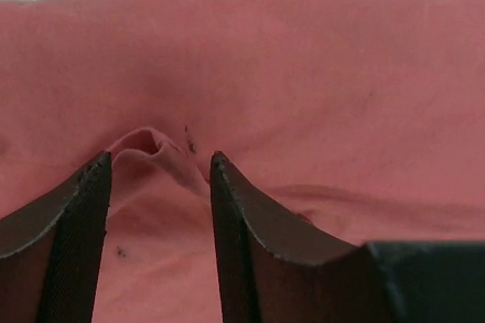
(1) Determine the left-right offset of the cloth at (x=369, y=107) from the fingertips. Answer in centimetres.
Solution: right by 9.0 centimetres
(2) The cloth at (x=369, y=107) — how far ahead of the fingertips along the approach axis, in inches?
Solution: 1.7 inches
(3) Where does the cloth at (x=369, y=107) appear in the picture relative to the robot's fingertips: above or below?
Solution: above
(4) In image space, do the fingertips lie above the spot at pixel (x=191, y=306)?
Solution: yes
